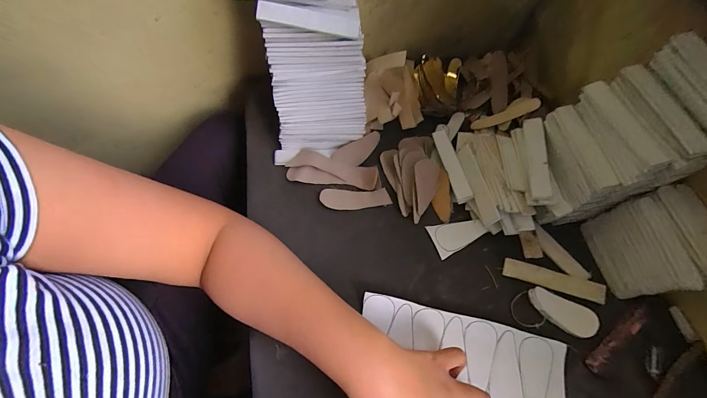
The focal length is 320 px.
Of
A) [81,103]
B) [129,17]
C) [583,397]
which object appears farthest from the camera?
[81,103]

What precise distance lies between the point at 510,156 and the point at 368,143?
17.3 cm

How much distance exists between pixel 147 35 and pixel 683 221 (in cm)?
63.7

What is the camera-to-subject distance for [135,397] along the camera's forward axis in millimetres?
230

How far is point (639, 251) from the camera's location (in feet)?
1.064

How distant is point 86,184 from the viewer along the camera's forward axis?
229 millimetres

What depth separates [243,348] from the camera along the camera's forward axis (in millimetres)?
496

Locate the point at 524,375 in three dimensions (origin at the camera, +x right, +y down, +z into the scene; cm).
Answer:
(17.0, 17.5, 31.7)

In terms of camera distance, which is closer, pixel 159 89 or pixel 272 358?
pixel 272 358

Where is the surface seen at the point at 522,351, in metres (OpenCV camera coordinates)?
(0.172, 0.155, 0.324)

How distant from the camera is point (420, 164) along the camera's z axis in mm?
403

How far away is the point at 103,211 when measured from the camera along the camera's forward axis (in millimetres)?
234

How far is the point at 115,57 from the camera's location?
0.438 metres

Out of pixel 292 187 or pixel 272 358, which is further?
pixel 292 187

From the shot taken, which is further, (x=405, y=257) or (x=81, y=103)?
(x=81, y=103)

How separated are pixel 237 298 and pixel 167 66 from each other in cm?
37.0

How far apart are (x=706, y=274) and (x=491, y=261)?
0.178 m

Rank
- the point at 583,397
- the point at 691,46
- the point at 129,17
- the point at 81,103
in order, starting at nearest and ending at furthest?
1. the point at 691,46
2. the point at 583,397
3. the point at 129,17
4. the point at 81,103

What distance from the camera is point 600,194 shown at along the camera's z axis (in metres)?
0.336

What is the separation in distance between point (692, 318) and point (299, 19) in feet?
1.695

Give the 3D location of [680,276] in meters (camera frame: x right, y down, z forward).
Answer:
(0.301, 0.072, 0.294)

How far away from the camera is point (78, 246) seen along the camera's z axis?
225 mm

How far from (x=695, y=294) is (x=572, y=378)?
0.517 feet
